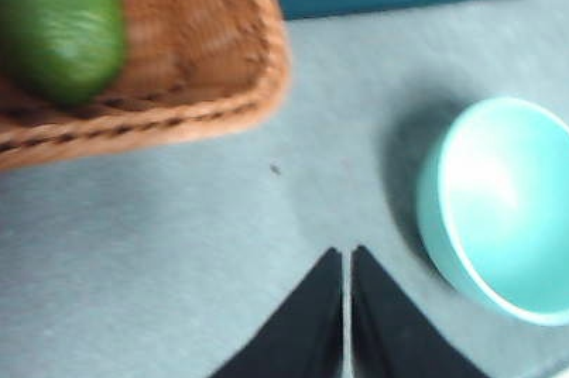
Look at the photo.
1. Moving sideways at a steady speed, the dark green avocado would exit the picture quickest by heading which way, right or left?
left
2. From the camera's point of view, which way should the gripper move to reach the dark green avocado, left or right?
left
